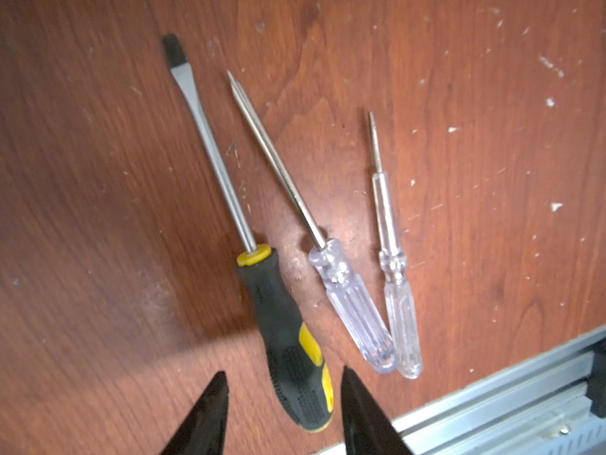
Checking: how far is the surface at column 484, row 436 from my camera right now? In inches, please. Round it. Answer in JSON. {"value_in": 8}
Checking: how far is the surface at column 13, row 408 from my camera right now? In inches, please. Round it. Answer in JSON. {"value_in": 4}
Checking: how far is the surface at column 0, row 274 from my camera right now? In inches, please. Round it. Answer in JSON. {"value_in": 3}
